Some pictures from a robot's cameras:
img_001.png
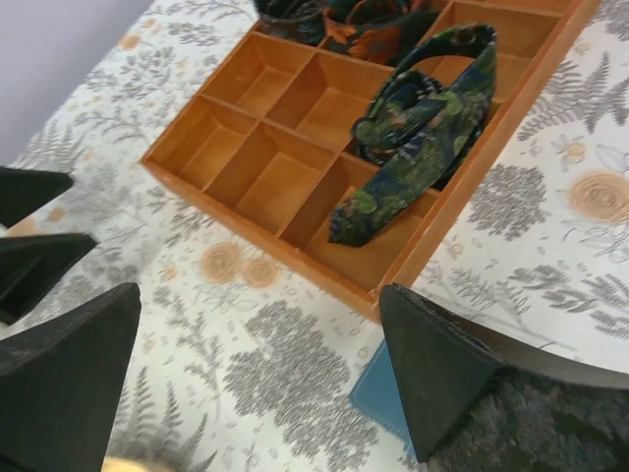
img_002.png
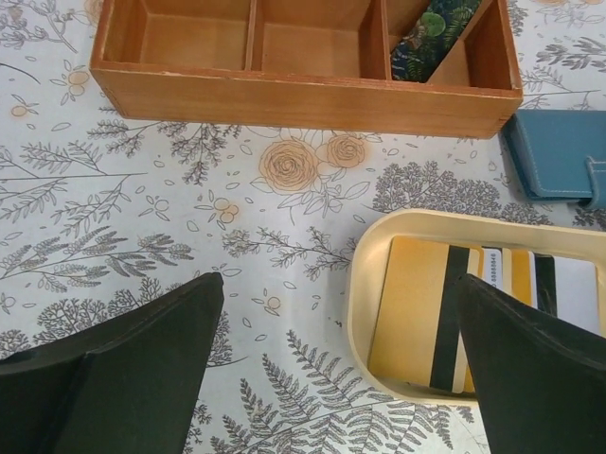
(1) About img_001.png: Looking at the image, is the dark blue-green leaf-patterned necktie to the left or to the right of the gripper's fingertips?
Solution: Right
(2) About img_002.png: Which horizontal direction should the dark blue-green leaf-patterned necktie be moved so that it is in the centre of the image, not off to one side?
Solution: Left
